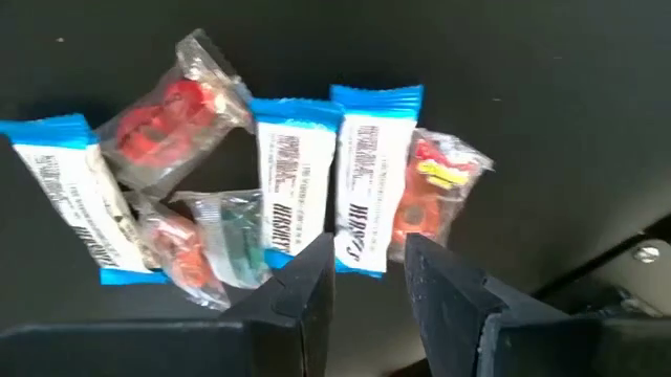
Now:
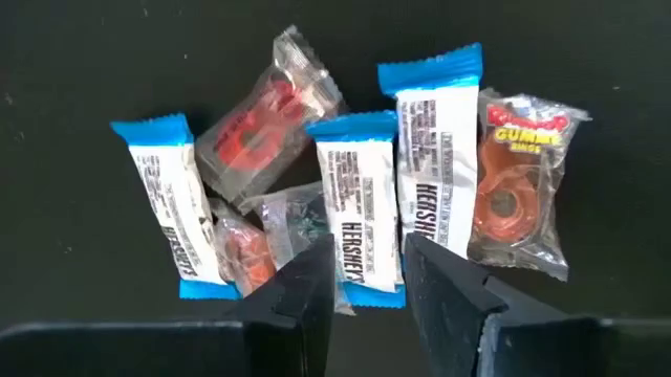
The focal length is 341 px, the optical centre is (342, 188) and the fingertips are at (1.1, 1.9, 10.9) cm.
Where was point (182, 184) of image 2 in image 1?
[91, 186]
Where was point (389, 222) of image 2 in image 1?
[320, 207]
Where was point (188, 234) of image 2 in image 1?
[103, 232]
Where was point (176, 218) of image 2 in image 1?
[88, 219]
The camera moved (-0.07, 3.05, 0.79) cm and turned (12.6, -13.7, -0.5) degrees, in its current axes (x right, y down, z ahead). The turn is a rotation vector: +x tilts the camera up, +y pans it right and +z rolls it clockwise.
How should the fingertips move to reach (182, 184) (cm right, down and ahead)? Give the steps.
In image 1: (91, 186)
Lens distortion: small
With the camera's turn undone = (91, 186) rotated by (-12.6, 13.7, 0.5) degrees = (196, 256)
Disparity in y = 256 - 184 = 72 px
Pixels from centre = 256 - 188 = 68 px
Depth = (focal length * move down - pixels from centre * move ahead) / disparity = (341 * 3.05 - 68 * 0.79) / 72 = (1040.05 - 53.72) / 72 = 986.33 / 72 = 13.7 cm
Right of the camera = (x - centre x) * depth / focal length = (182 - 342) * 13.7 / 341 = -6.4 cm
Down from the camera = (y - centre y) * depth / focal length = (184 - 188) * 13.7 / 341 = -0.2 cm
From the fingertips = (right, down, depth) - fingertips = (-6.4, -0.2, 13.7) - (1.1, 1.9, 10.9) = (-7.5, -2.1, 2.8) cm
Would closing now pinch that exact spot? no
